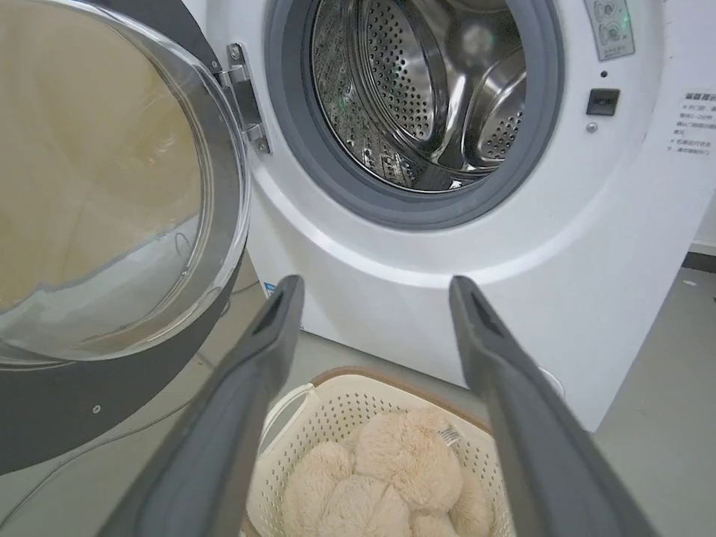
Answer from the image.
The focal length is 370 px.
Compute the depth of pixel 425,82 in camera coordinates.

about 73.9 centimeters

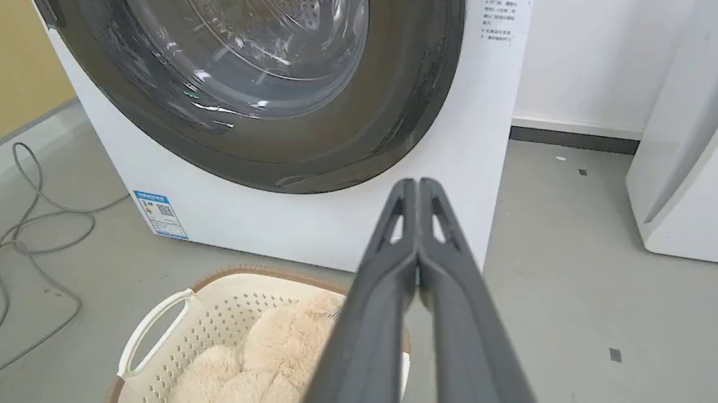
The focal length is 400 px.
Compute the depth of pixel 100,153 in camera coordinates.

about 112.2 centimeters

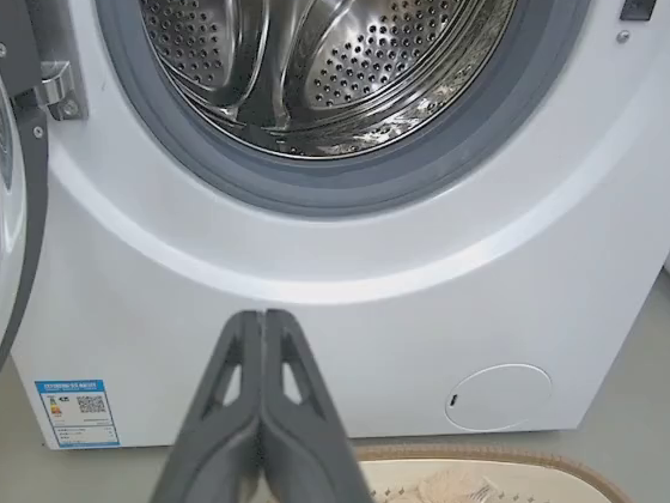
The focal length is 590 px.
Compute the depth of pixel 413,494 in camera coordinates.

about 50.9 centimeters

